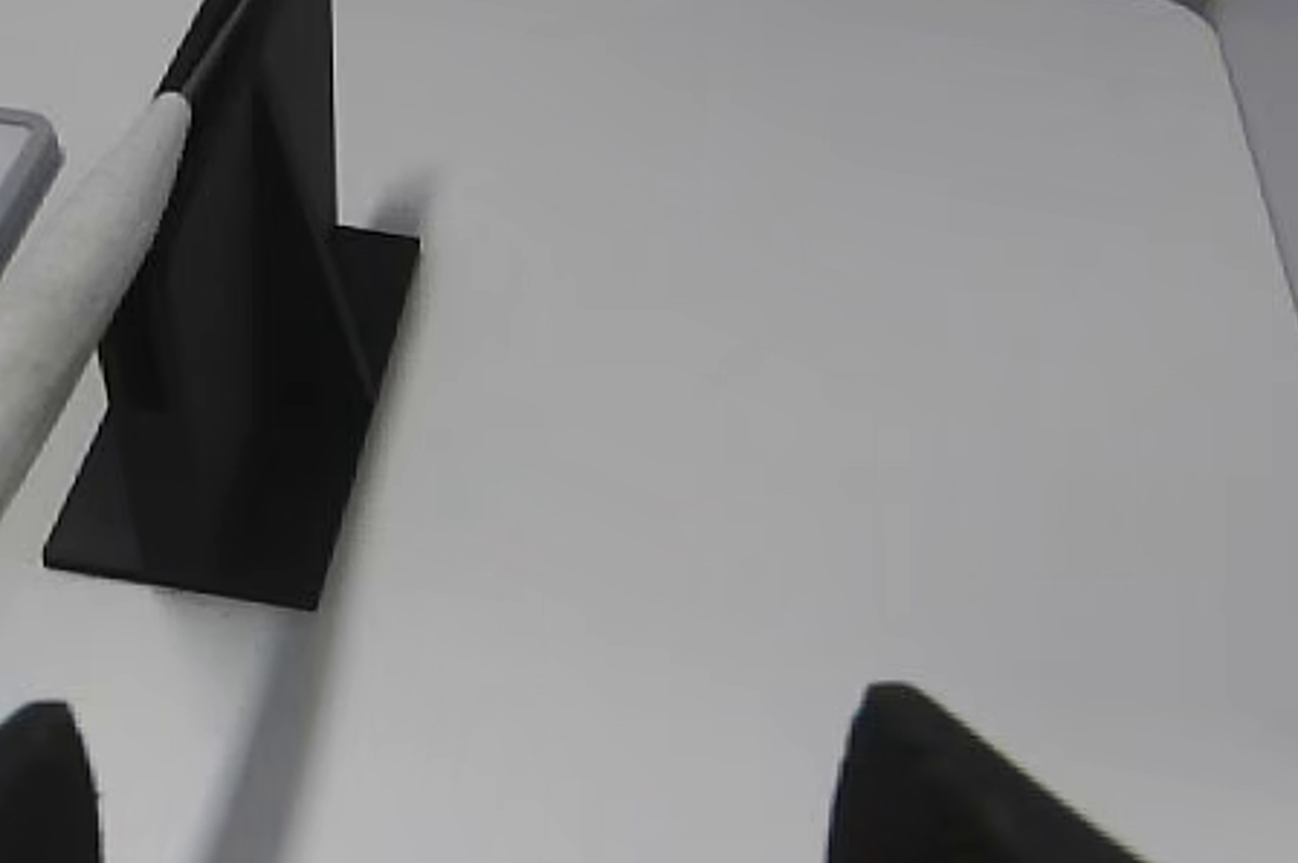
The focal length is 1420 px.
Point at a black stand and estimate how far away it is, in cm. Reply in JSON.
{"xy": [247, 343], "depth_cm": 39.3}
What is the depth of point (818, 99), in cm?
56.7
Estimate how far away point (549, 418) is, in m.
0.45
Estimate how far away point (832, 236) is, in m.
0.52
